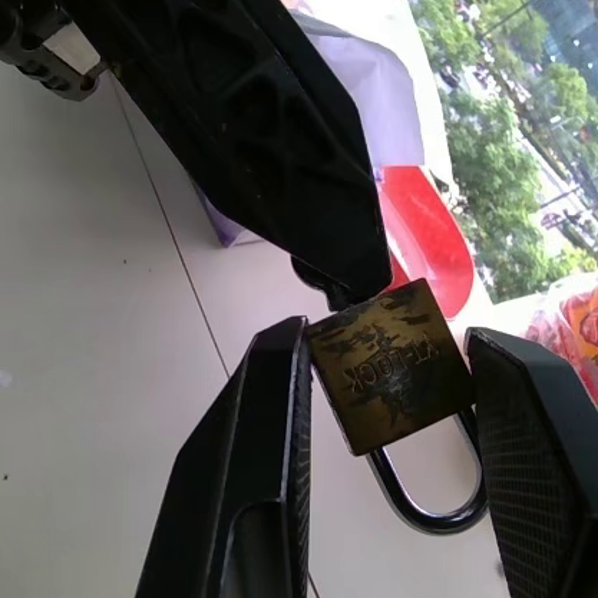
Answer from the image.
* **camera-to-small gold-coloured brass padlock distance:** 10 cm
